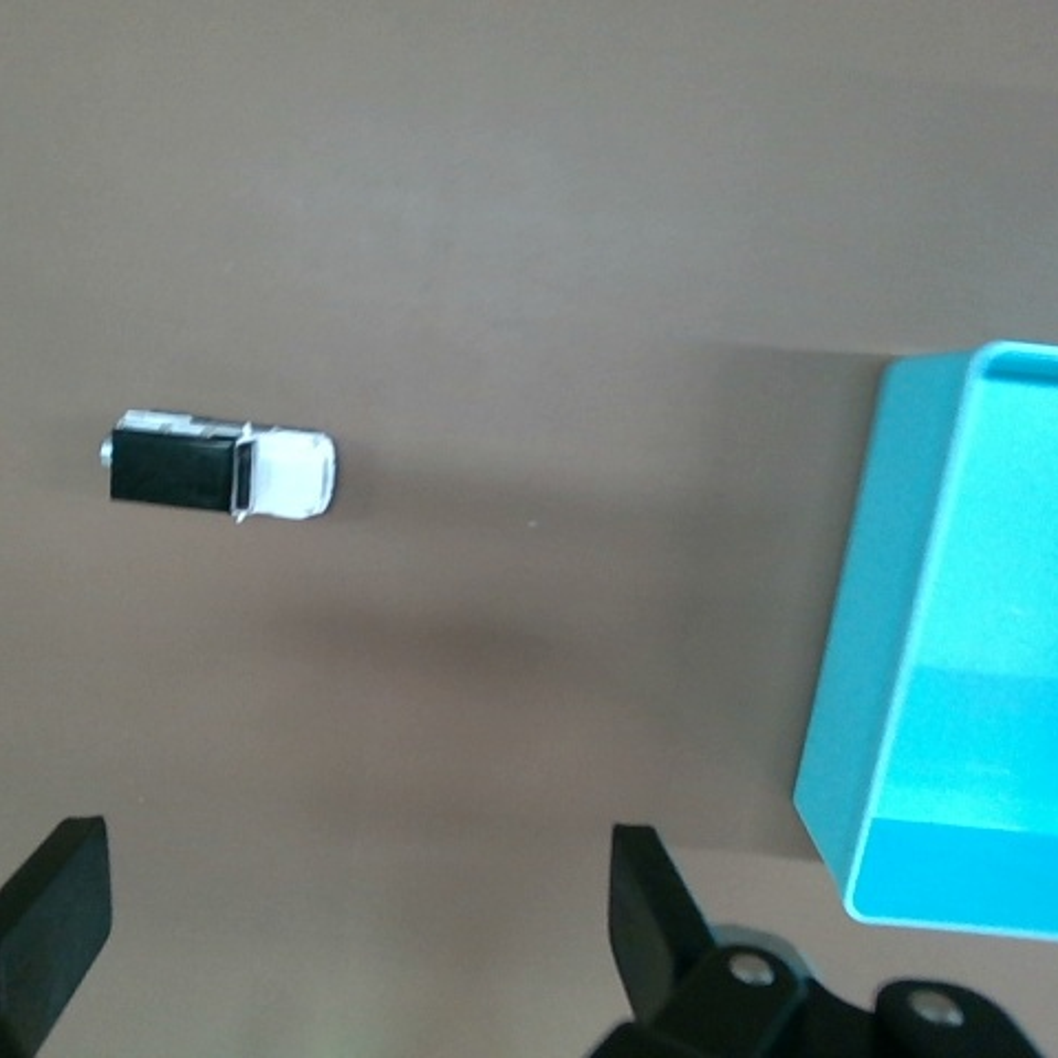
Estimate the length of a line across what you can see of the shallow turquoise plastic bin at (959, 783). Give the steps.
True size: about 31.7 cm
Edge pixels: (959, 355), (959, 929)
Size in the image = 929 - 355 = 574 px
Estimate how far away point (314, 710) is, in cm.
56.1
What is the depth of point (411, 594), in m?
0.542
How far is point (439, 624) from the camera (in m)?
0.546
